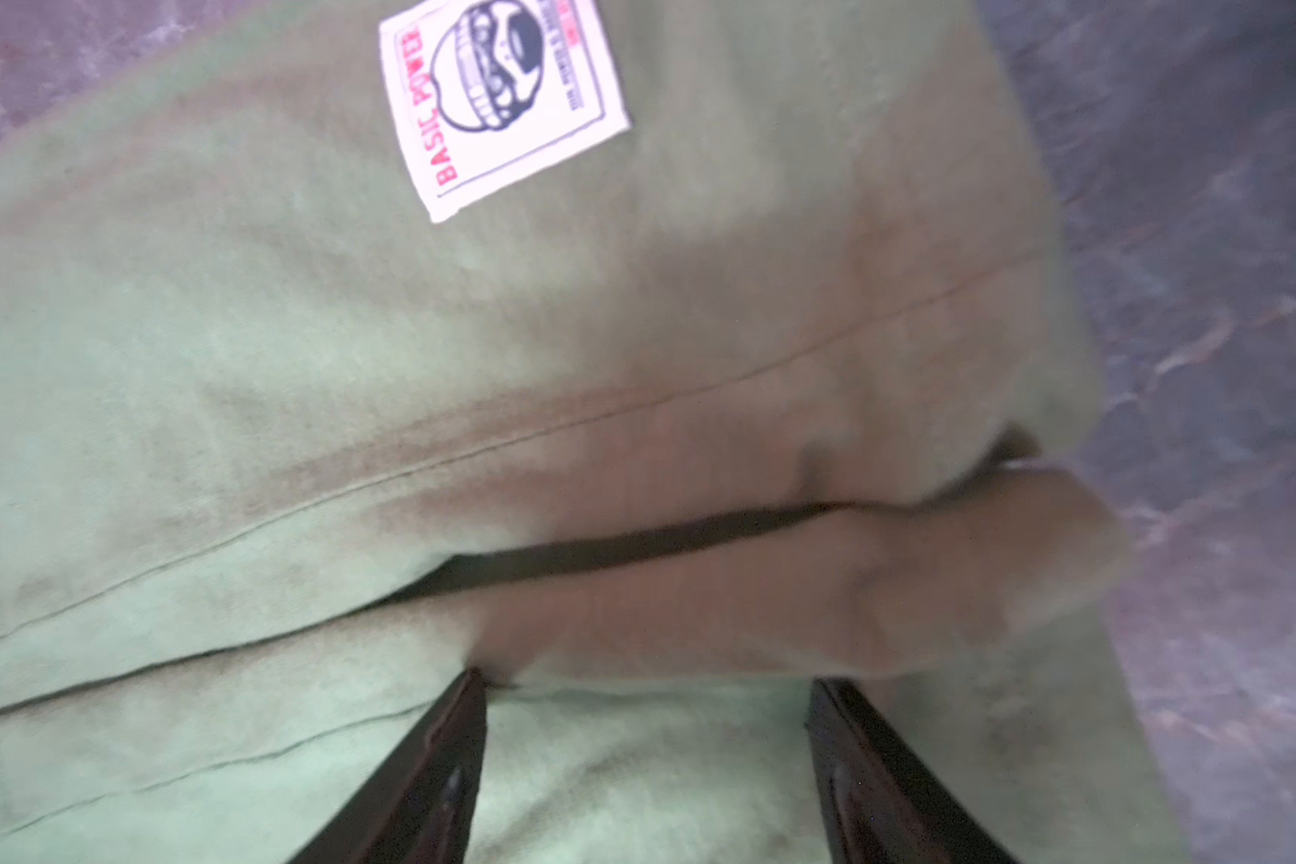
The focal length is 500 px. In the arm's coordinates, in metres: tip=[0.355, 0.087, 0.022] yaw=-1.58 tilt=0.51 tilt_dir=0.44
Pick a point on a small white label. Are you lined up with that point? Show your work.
Small white label: pixel (499, 67)
Going straight down, the gripper lands at: (643, 681)
Offset right in the picture ~ -0.023 m
Offset up in the picture ~ 0.109 m
Picture right, in the arm's axes = (cos(yaw), sin(yaw)) = (cos(-1.58), sin(-1.58)) = (-0.009, -1.000)
Picture up, in the arm's axes = (-sin(yaw), cos(yaw)) = (1.000, -0.009)
Move = offset right * picture right + offset up * picture up = -0.023 * (-0.009, -1.000) + 0.109 * (1.000, -0.009) = (0.109, 0.022) m
Target = tip + move = (0.355, 0.087) + (0.109, 0.022) = (0.464, 0.109) m
Length of the move = sqrt(0.109**2 + 0.022**2) = 0.111 m
Lined up (within 0.02 m)? 0.111 >= 0.02, so no
